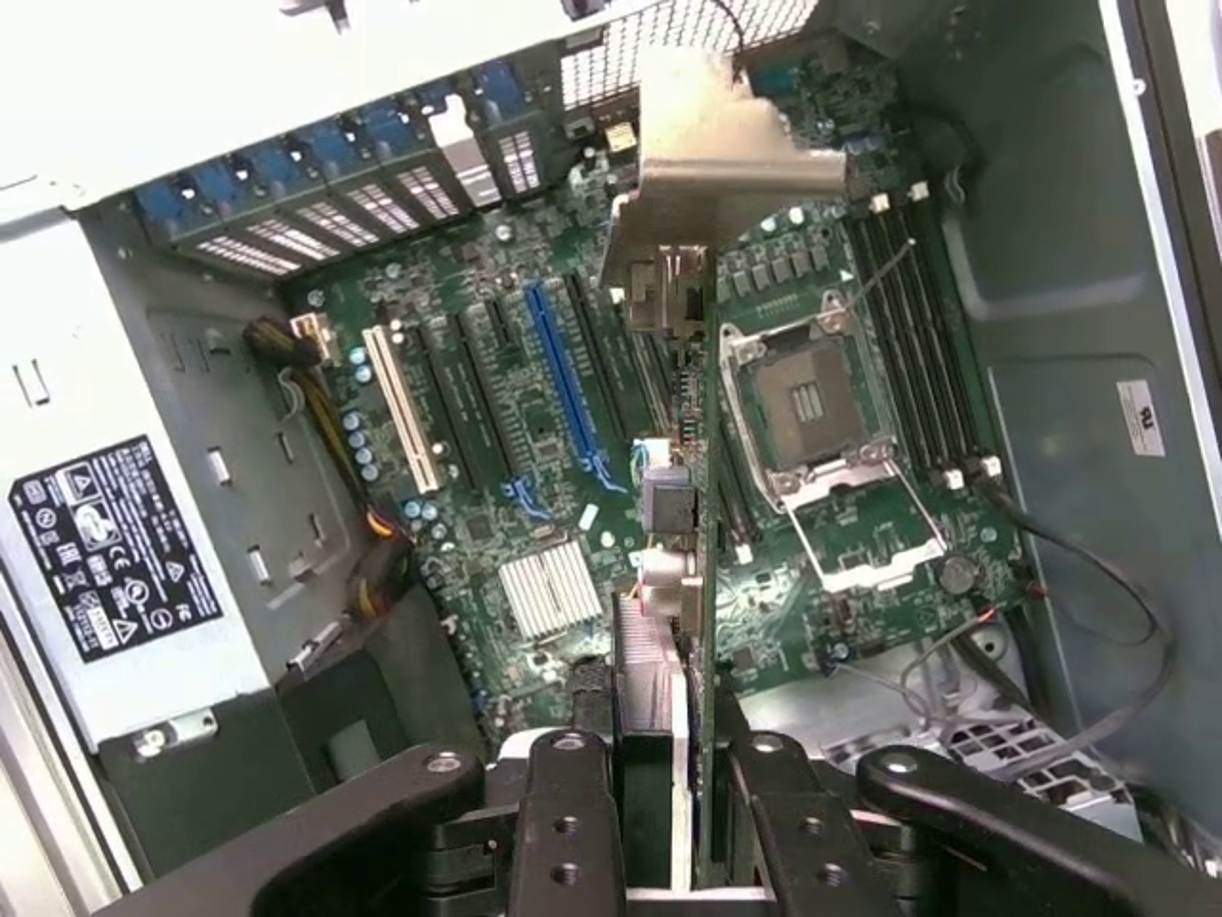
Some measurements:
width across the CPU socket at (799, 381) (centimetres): 8
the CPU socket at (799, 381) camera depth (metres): 0.39
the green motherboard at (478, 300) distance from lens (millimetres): 381
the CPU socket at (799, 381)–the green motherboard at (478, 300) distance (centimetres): 17
